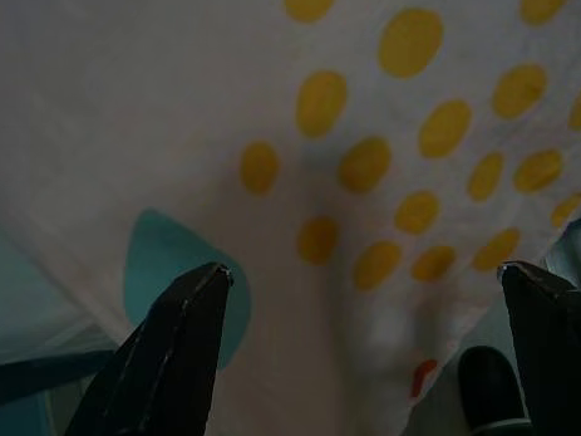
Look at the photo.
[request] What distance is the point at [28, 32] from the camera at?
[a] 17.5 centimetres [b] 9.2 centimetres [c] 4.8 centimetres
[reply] [a]
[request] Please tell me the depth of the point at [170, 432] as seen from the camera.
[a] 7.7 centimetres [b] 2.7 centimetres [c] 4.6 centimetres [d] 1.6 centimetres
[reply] [a]
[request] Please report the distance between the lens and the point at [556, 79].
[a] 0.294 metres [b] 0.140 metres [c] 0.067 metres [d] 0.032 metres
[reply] [b]
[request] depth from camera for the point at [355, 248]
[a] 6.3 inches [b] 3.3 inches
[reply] [a]
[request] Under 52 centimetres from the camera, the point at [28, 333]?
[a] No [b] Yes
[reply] [b]
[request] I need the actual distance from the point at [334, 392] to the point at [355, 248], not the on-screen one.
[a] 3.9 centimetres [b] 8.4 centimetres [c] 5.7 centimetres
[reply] [c]
